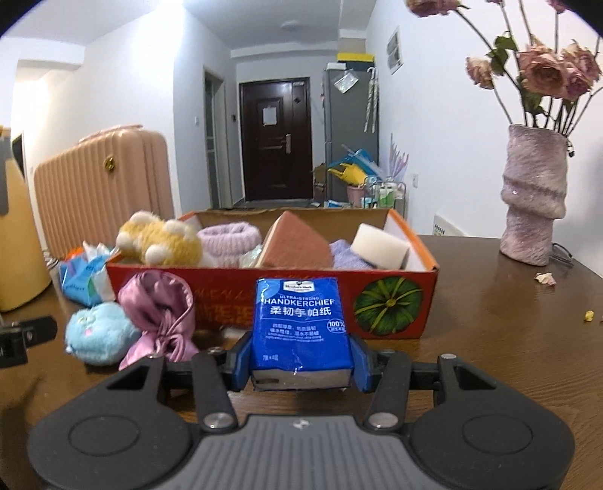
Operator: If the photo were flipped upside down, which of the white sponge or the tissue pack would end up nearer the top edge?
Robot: The tissue pack.
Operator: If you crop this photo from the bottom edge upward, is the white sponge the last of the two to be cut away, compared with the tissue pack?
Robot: Yes.
